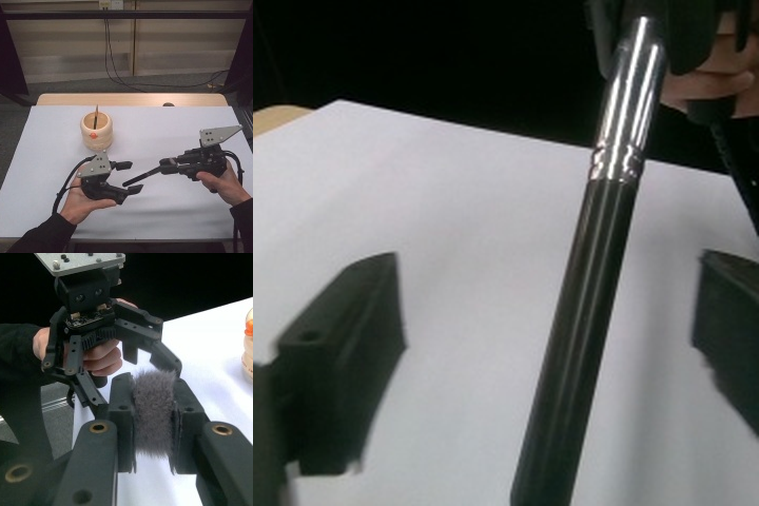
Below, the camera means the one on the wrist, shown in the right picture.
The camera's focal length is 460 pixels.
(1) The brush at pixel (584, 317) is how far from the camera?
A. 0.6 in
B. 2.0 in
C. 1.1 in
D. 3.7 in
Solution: D
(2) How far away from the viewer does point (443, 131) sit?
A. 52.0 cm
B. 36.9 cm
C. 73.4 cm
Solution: A
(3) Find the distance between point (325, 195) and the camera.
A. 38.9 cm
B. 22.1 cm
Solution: A
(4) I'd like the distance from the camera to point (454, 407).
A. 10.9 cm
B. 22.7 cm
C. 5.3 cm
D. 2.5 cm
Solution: B
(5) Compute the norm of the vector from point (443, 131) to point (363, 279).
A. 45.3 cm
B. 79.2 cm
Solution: A
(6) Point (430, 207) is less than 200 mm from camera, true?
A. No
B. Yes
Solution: A
